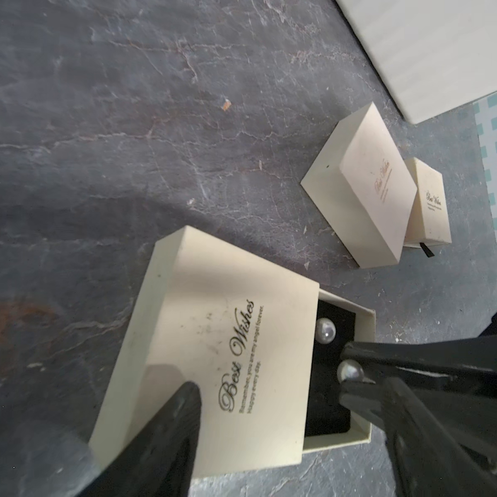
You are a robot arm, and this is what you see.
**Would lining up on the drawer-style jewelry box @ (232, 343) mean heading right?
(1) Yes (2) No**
2

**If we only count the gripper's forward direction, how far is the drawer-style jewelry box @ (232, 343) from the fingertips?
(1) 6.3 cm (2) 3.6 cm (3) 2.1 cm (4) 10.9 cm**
3

